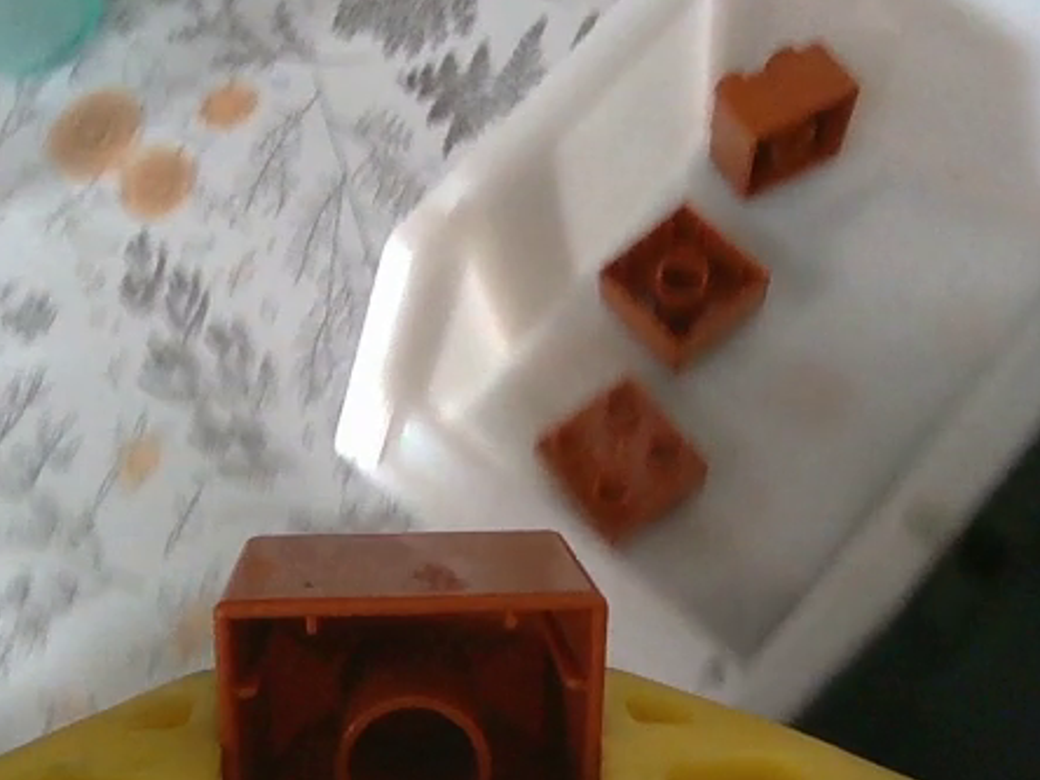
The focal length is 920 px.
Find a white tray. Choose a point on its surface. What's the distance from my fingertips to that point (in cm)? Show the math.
Where the fingertips would meet: pixel (407, 720), depth ≈ 9.3 cm
White tray: pixel (954, 265), depth ≈ 24.5 cm
Forward = object depth - fingertip depth = 24.5 - 9.3 = 15.2 cm
Right of the fingertips ≈ 15.0 cm
Down from the fingertips ≈ -6.4 cm
Straight-line distance = sqrt(forward^2 + right^2 + down^2) = sqrt(15.2^2 + 15.0^2 + (-6.4)^2) = 22.3 cm
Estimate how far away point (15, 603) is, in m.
0.28
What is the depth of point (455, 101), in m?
0.31
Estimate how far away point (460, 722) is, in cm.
7.5
